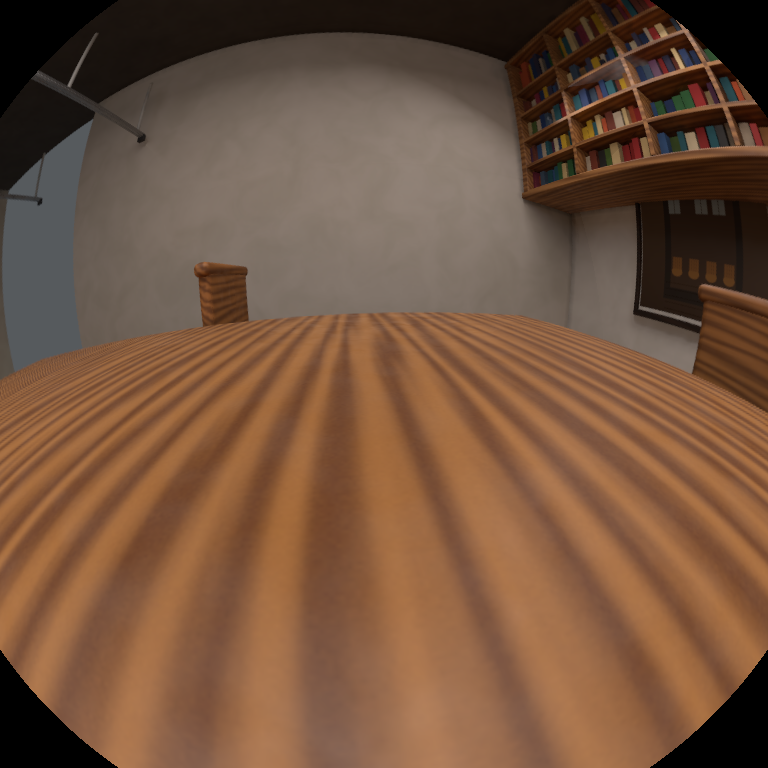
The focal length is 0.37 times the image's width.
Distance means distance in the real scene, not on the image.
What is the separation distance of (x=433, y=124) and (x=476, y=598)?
102.75 inches

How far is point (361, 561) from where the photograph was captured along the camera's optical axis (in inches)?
3.63

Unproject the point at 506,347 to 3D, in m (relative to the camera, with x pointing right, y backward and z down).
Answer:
(0.198, -0.423, -0.059)

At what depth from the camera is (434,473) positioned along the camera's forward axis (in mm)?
144

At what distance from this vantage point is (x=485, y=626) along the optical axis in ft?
0.21

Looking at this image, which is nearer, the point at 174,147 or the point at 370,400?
the point at 370,400

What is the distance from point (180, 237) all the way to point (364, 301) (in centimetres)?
157.6

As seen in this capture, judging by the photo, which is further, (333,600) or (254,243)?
(254,243)

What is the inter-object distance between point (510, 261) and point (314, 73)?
7.683 feet

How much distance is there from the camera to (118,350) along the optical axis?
0.52 metres

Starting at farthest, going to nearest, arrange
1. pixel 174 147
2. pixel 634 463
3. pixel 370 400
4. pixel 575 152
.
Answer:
pixel 174 147
pixel 575 152
pixel 370 400
pixel 634 463

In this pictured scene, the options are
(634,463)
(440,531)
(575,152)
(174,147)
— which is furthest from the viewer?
(174,147)

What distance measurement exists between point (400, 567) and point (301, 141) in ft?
7.85

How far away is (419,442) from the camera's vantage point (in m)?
0.17

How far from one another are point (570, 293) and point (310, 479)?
2928 millimetres

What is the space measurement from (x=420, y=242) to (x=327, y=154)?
38.93 inches

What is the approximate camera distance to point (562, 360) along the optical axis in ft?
1.18

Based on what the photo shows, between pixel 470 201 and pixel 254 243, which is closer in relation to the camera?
pixel 254 243

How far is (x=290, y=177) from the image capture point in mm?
1570

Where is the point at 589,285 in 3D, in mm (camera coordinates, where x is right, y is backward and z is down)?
(1845, -1949, -884)

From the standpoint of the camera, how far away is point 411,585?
0.08 meters

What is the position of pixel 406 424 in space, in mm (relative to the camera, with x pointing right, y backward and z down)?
(16, -195, 28)

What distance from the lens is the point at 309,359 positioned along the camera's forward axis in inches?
14.00
